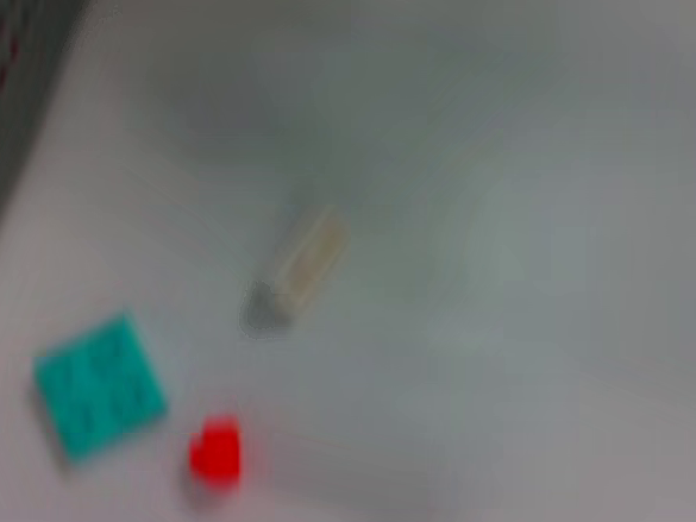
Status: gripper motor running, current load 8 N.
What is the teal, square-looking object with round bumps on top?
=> It looks like a toy building block.
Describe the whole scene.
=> A blurry view shows a pale grey surface with a few small objects on it. A teal block and a small red object are near the lower left, and a pale beige, elongated object lies nearer the middle. A dark area fills the upper left corner.
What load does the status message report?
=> The reported load is 8 N.
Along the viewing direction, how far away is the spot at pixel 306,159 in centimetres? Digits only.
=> 27.0
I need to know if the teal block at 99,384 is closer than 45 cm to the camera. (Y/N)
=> Y.
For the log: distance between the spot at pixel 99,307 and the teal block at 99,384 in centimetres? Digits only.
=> 3.0
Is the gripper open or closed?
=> Can't tell; no gripper is clearly visible.
